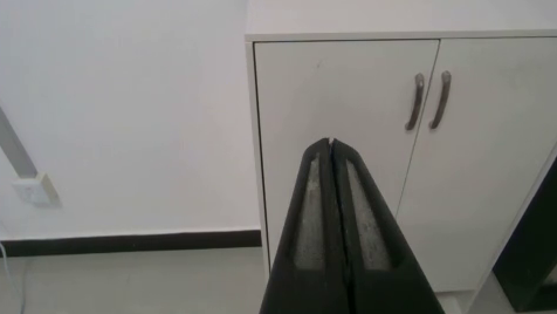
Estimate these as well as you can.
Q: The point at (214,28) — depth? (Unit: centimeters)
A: 80.4cm
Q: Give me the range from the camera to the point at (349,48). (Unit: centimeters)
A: 52.5cm
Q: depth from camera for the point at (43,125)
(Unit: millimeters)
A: 941mm
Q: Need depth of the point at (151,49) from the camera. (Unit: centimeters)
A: 83.1cm
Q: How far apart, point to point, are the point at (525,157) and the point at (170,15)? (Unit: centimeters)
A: 73.1cm
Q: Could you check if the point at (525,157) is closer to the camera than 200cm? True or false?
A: True
